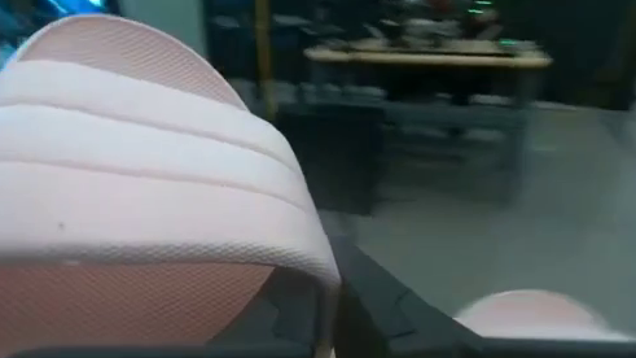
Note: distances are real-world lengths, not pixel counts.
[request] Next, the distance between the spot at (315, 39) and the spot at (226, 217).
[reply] 2.96 m.
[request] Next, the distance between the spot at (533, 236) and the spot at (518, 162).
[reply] 0.46 m.
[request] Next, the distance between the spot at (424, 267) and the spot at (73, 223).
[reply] 1.98 m.
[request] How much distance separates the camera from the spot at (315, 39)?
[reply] 2.88 m.
